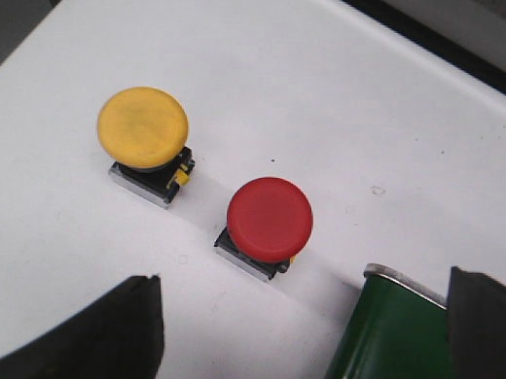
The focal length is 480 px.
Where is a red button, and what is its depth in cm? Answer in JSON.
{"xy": [270, 212], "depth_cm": 21.1}
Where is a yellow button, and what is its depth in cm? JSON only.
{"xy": [142, 120], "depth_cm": 21.0}
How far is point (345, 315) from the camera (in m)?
0.277
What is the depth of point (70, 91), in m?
0.283
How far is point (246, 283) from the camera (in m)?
0.272
